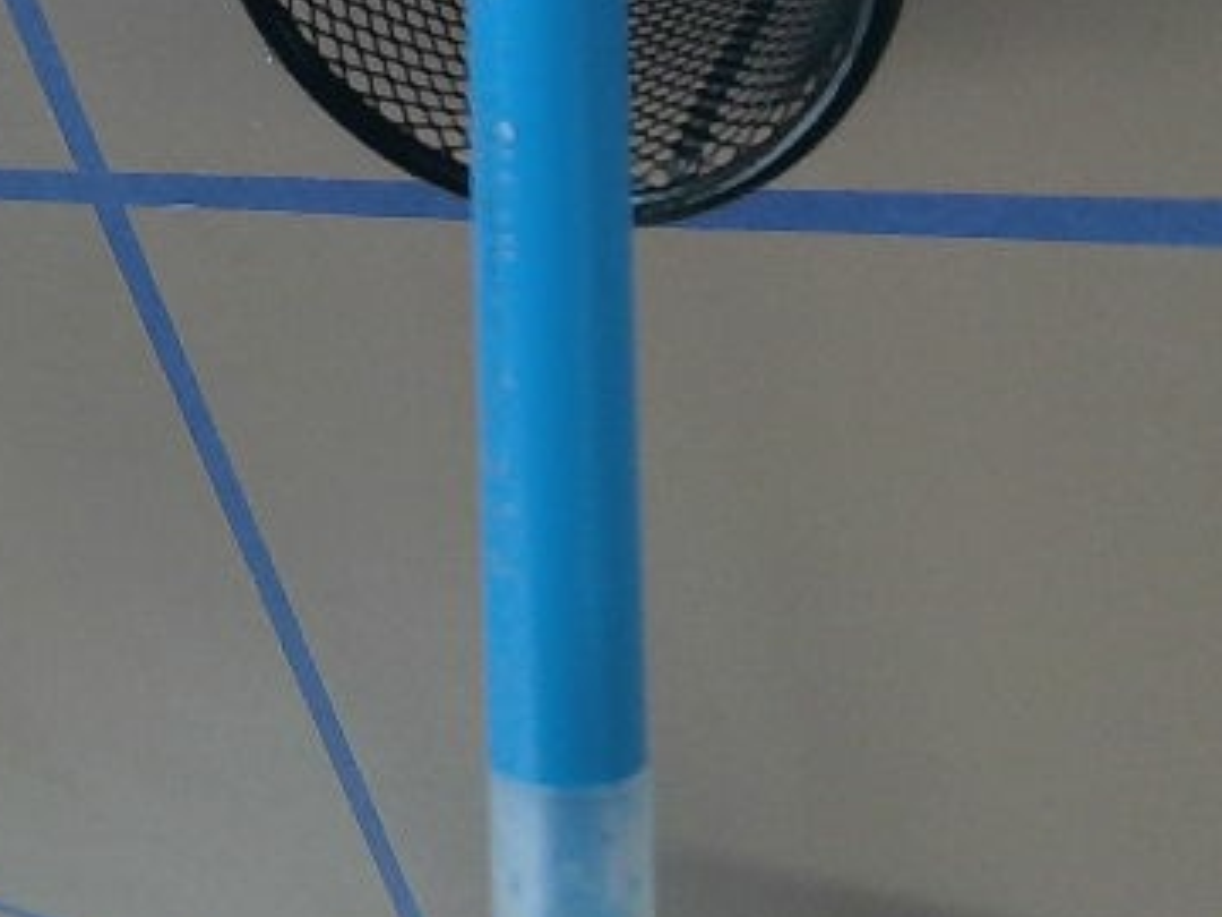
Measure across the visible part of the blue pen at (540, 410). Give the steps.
Physical size ≈ 1.4 cm
Opposite edges: (481, 412), (637, 407)
Apparent size = √((637 − 481)² + (412 − 407)²) = 156 px
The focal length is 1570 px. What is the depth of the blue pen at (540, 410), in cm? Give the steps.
Distance = focal length × physical size ÷ apparent size = 1570 × 1.4 ÷ 156 = 14.1 cm
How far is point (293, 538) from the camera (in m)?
0.461
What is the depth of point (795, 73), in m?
0.202
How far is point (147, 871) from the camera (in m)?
0.645
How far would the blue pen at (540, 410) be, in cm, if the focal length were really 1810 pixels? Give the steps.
Distance = focal length × physical size ÷ apparent size = 1810 × 1.4 ÷ 156 = 16.2 cm
